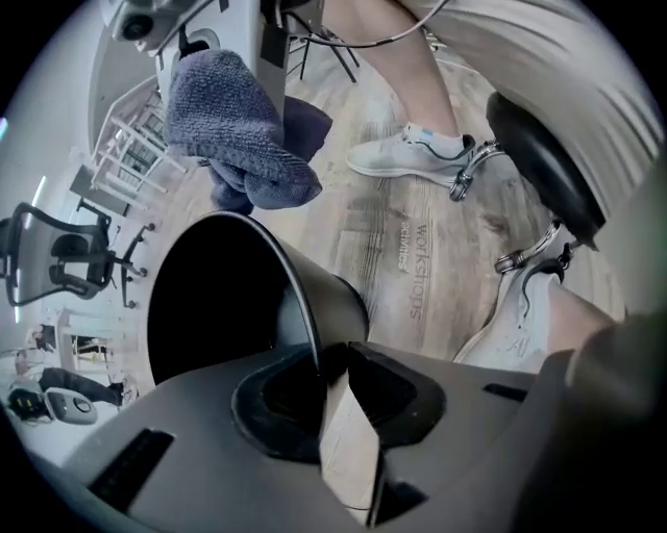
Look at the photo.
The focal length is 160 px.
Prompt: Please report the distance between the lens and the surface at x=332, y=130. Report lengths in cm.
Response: around 45.6 cm

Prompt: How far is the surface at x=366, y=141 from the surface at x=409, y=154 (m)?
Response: around 0.203 m

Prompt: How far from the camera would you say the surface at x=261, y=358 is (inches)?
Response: around 2.7 in

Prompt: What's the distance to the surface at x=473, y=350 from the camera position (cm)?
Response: around 20.3 cm

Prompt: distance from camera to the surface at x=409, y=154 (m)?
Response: around 0.280 m

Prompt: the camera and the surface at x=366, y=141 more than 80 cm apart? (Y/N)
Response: N

